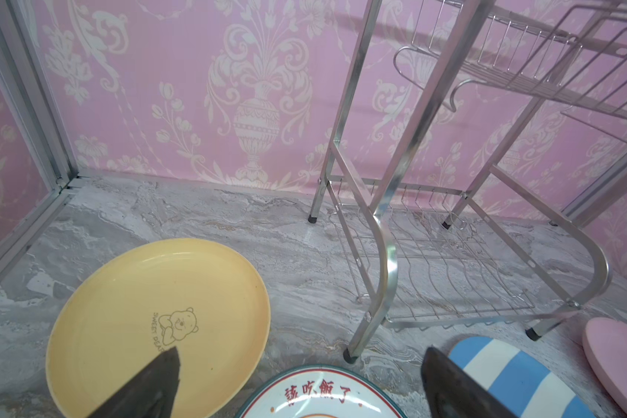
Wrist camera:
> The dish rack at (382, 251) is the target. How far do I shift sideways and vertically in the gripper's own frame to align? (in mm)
right 79 millimeters, down 42 millimeters
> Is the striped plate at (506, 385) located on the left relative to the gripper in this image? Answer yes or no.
no
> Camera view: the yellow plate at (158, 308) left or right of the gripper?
left
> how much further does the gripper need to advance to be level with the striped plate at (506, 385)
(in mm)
129 millimeters
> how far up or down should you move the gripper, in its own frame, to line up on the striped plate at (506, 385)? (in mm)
down 230 millimeters
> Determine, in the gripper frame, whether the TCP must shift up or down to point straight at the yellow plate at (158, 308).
down
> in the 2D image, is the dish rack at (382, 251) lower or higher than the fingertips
higher
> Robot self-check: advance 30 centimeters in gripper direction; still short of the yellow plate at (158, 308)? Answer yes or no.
no
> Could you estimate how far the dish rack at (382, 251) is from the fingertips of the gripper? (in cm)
16.0 centimeters
